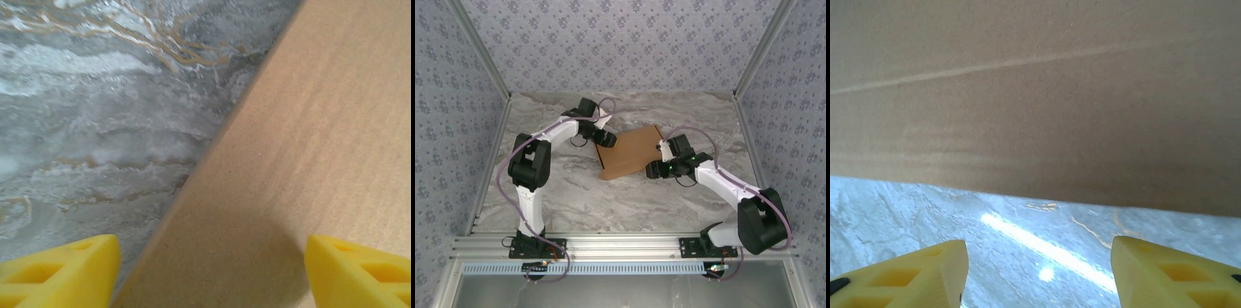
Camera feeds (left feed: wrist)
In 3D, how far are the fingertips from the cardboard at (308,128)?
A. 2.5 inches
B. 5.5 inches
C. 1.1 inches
A
